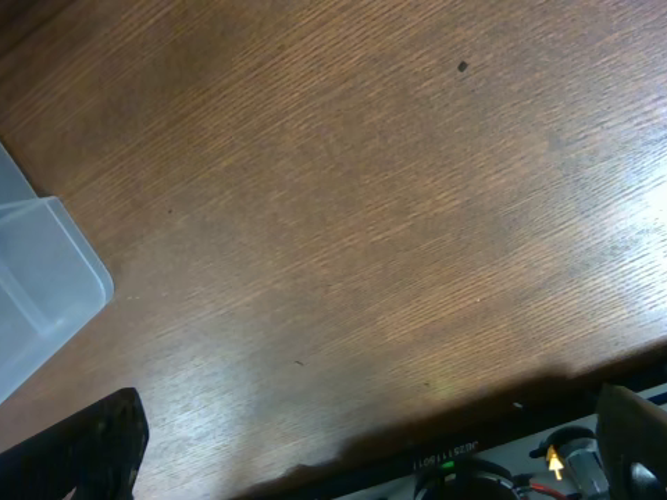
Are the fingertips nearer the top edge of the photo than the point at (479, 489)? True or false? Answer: True
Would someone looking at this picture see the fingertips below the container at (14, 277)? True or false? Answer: True
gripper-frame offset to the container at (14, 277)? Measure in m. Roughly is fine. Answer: Left: 0.23 meters, then down: 0.07 meters, then forward: 0.19 meters
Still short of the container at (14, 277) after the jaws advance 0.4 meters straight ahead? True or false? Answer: False
